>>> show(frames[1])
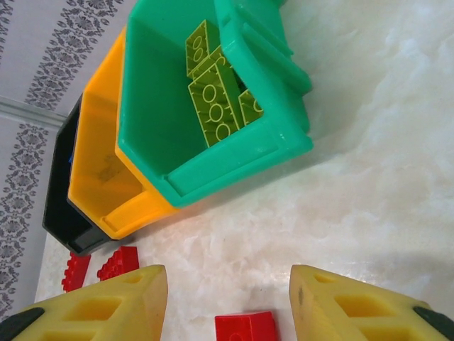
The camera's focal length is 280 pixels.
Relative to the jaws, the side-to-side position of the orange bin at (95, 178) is 14 centimeters to the left.
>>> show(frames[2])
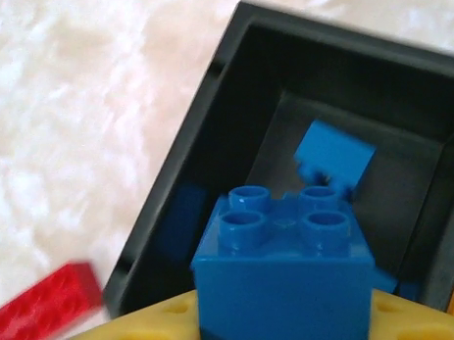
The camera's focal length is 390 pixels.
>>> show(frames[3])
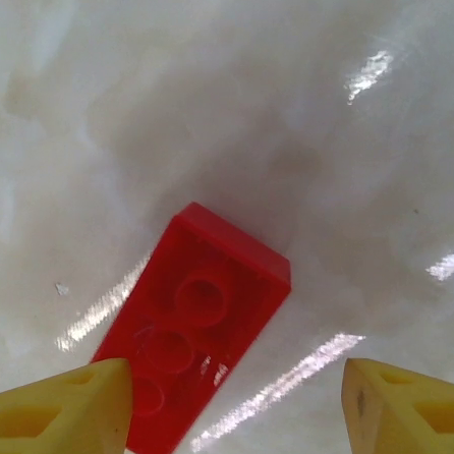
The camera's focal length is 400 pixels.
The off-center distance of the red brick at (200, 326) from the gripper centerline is 1 centimeter to the left.
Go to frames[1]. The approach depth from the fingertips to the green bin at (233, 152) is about 9 centimeters.
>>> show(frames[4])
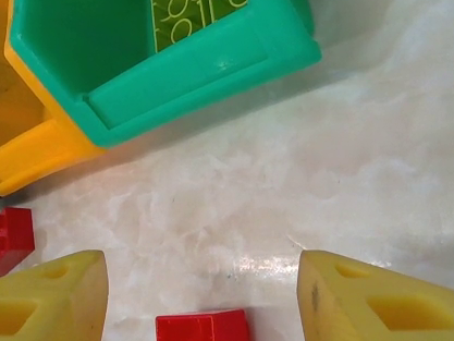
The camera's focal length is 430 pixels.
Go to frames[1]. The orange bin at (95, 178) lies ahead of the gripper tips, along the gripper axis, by 20 centimeters.
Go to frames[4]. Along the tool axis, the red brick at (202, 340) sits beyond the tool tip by 4 centimeters.
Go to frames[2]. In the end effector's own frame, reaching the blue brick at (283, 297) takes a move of 0 centimeters to the right, 2 centimeters up and 2 centimeters back.
